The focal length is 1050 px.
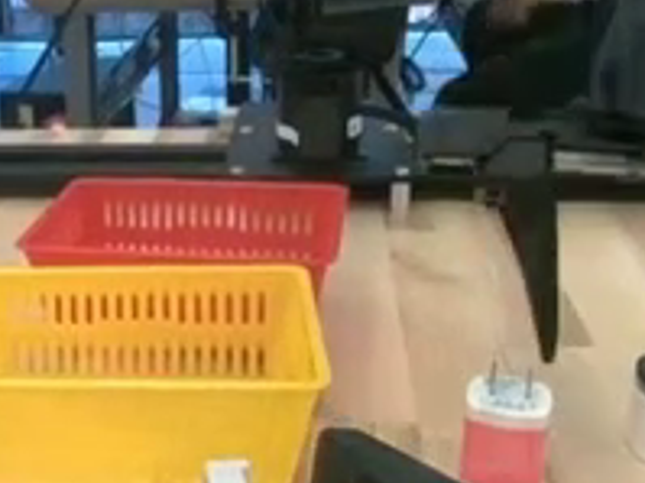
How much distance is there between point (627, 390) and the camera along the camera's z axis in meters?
0.51

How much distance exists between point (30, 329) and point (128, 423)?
0.12 meters

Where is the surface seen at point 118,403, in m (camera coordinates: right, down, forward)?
(-0.073, 0.058, 0.372)

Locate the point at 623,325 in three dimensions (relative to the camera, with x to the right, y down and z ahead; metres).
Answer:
(0.144, 0.043, 0.573)

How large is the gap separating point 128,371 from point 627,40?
241 mm

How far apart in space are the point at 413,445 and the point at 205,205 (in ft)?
0.70

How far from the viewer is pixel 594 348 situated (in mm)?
548

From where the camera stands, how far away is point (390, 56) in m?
0.73

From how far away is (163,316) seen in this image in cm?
47.2

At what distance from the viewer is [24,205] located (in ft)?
2.39

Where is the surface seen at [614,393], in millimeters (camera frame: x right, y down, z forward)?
(123, 68, 503)

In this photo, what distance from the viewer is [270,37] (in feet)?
2.37

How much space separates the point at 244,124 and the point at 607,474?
0.43 m

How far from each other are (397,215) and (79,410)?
37.9 cm

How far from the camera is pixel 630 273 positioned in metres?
0.63

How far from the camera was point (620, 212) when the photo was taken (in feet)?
2.41

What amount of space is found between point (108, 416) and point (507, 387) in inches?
6.09

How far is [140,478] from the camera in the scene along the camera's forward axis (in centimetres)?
38.9
